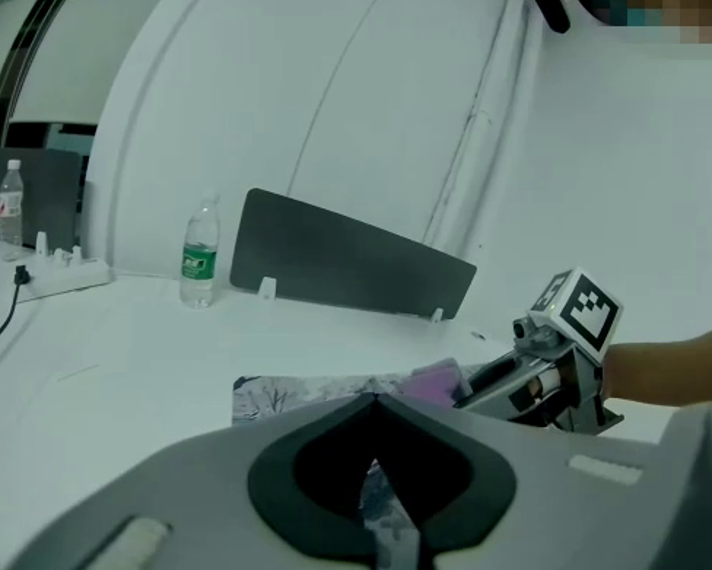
Determine the distance from the spot at pixel column 404, row 88 to the dark divider panel seen at column 347, row 273. Report lengths in millimeters.
Answer:
634
What's farther from the viewpoint: the dark divider panel seen at column 347, row 273 or the spot at pixel column 502, row 432?
Answer:
dark divider panel seen at column 347, row 273
how far past the spot at pixel column 194, row 140 is the spot at pixel column 509, row 209, depth-wise
Report lengths in millimeters.
Answer:
392
So how far away from us is the spot at pixel column 404, row 88 in this picture in millimeters?
Answer:
564
